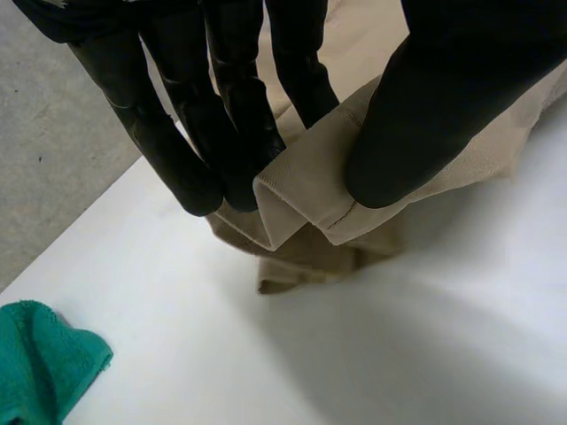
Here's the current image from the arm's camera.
Length of the straight line joining the green cloth at pixel (40, 363) and point (527, 234)?
=> 13.8 inches
I'd like the distance from the camera to point (36, 310).
=> 12.9 inches
How much distance separates the camera from point (247, 373)?
=> 7.8 inches
Can you tell me which is farther away, the green cloth at pixel (40, 363) or point (527, 234)?
=> the green cloth at pixel (40, 363)
Give the 3D distance separating point (36, 310) and point (18, 283).
=> 9.6 inches
Has point (151, 260) got more than 6 inches of space between it and the camera?
=> yes
Check whether the distance from the camera to point (18, 283) exceeds 30 inches.
=> no
